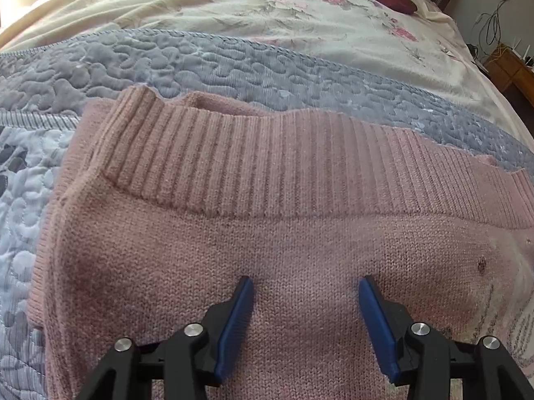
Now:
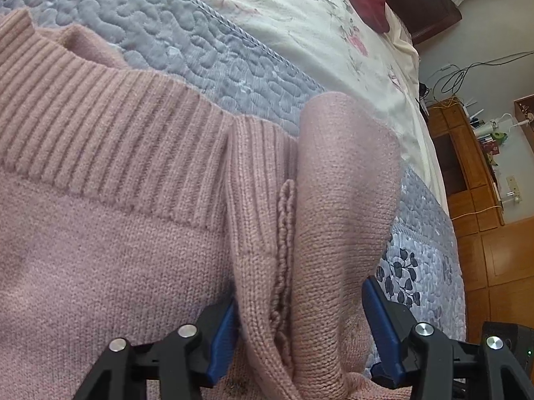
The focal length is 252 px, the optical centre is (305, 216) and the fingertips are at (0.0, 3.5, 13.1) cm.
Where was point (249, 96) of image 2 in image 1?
[361, 111]
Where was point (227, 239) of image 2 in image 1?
[422, 215]
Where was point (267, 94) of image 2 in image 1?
[372, 105]
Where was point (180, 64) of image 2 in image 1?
[297, 102]
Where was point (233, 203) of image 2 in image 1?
[413, 188]
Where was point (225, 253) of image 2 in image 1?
[424, 226]
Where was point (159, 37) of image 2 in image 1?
[266, 85]
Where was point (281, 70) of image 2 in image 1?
[369, 82]
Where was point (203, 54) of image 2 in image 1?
[307, 88]
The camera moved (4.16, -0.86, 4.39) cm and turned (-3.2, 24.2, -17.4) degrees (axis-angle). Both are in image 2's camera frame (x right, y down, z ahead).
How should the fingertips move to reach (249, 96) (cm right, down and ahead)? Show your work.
In image 1: (361, 111)
Lens distortion: too large to triangulate
Estimated depth ≈ 22.1 cm
Right of the camera ≈ -5.4 cm
Down from the camera ≈ -11.6 cm
From the fingertips = (right, down, depth) − fingertips = (-5.4, -11.6, 22.1) − (0.0, 3.5, 13.1) = (-5.4, -15.1, 9.0) cm
If I closed now, would that point be between the fingertips? no
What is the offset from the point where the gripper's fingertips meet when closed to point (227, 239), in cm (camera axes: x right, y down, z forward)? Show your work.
In image 1: (422, 215)
Lens distortion: too large to triangulate
Estimated depth ≈ 11.7 cm
Right of the camera ≈ -3.8 cm
Down from the camera ≈ 1.1 cm
From the fingertips = (right, down, depth) − fingertips = (-3.8, 1.1, 11.7) − (0.0, 3.5, 13.1) = (-3.8, -2.4, -1.4) cm
If I closed now, would that point be between the fingertips? no
